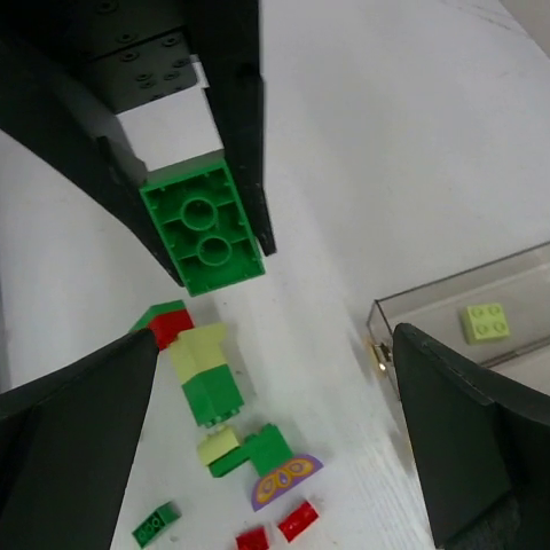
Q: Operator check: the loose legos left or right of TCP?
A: left
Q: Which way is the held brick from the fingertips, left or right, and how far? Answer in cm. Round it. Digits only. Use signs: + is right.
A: -3
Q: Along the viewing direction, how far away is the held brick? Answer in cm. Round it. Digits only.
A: 17
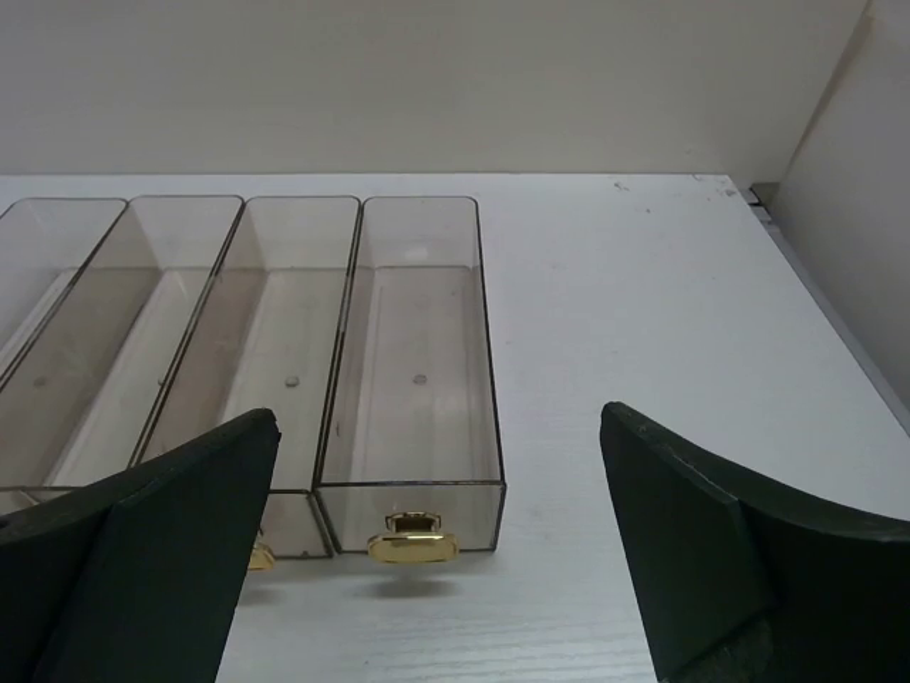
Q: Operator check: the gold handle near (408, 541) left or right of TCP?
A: left
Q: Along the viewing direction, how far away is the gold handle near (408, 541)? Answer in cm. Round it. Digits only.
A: 24
